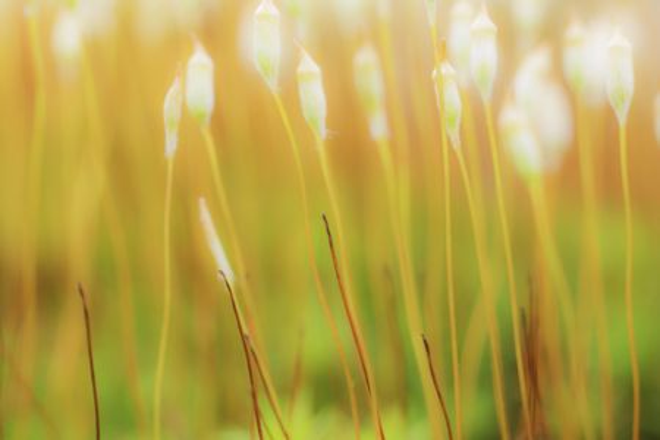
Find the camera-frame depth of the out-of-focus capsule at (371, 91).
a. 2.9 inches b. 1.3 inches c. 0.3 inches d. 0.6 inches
a
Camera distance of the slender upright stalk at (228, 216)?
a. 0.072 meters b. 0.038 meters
a
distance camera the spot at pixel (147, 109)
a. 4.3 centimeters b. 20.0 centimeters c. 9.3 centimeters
c
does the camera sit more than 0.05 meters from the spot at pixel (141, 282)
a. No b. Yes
b
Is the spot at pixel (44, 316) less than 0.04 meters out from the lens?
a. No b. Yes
a
